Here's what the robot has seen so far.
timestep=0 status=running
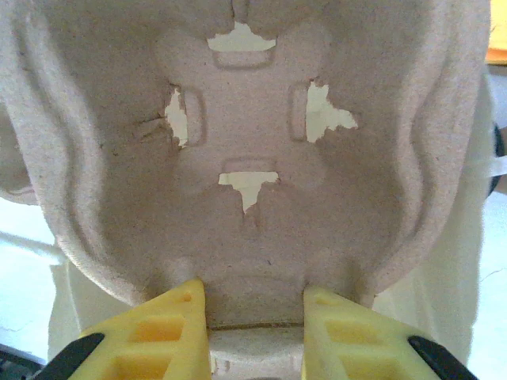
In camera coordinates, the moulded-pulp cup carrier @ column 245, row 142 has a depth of 11 centimeters.
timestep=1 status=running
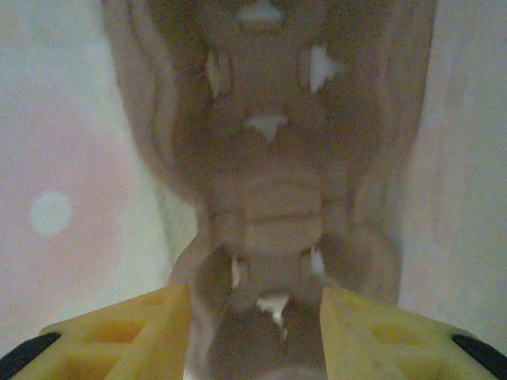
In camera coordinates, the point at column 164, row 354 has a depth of 7 centimeters.
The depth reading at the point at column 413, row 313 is 7 centimeters.
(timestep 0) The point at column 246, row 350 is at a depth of 9 centimeters.
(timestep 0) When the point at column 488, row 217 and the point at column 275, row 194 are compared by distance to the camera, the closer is the point at column 275, row 194.
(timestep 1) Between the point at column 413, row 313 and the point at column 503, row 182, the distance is 12 centimeters.
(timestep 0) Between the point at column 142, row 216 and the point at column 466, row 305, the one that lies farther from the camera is the point at column 466, row 305.
